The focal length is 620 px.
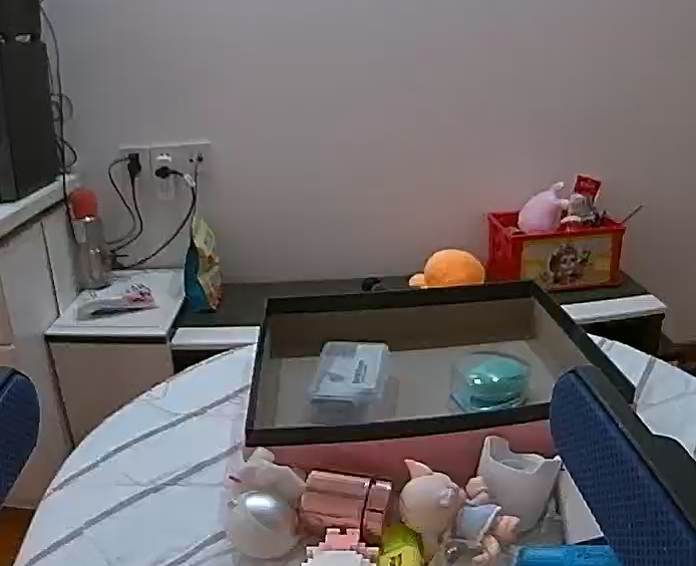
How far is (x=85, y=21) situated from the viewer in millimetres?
1415

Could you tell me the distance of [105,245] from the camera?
1.54 metres

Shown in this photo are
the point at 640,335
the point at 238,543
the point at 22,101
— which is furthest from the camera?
the point at 640,335

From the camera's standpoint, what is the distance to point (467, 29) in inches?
58.73

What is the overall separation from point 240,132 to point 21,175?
22.43 inches

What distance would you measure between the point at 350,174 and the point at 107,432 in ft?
3.98

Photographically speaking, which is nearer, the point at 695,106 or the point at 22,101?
the point at 22,101

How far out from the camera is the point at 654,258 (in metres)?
1.76

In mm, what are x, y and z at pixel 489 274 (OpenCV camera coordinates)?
(393, -17, 1684)

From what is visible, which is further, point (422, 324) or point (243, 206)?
point (243, 206)

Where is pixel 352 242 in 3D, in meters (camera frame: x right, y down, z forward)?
(0.012, -0.109, 1.667)

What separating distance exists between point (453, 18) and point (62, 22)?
1.04 metres

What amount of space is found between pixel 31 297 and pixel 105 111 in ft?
1.84

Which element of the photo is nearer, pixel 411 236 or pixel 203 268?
pixel 203 268

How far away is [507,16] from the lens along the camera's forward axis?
1.49 meters

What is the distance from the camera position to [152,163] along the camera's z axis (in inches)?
60.70

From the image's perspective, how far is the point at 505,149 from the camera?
1.61 m

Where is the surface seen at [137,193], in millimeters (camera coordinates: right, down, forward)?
(-557, -231, 1562)

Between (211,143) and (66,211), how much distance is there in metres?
0.42

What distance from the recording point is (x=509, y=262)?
1.50 metres

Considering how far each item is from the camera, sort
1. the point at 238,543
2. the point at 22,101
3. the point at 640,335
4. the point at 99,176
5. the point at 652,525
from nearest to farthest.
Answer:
the point at 652,525, the point at 238,543, the point at 22,101, the point at 640,335, the point at 99,176

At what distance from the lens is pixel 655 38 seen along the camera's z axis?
1527 mm

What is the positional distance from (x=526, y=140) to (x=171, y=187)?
0.96 m
